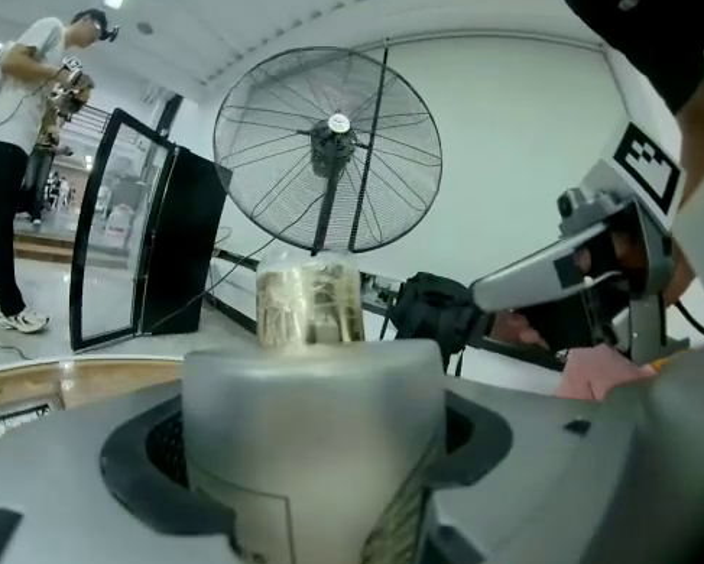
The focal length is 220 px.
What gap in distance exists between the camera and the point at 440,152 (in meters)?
0.673

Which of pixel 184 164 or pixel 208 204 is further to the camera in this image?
pixel 208 204

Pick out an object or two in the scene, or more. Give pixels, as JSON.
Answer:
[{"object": "container", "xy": [314, 469]}]

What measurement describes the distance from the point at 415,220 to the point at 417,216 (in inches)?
0.64

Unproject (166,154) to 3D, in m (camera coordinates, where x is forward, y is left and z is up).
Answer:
(0.736, 0.909, 0.638)

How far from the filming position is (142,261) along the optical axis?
79.7cm

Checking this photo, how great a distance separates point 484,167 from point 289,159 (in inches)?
45.20

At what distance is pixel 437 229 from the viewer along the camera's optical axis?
4.156ft

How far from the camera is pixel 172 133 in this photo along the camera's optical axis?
273.4cm

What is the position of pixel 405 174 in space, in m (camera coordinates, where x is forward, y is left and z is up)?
(0.679, -0.188, 0.354)

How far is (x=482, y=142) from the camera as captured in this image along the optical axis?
3.646 ft

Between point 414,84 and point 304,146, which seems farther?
point 414,84

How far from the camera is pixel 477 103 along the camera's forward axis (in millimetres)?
1088

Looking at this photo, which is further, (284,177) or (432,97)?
(432,97)

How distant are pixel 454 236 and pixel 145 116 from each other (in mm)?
9583

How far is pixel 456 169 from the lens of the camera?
119.6 cm

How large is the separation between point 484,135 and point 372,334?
1.366m

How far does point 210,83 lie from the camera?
2.139 metres
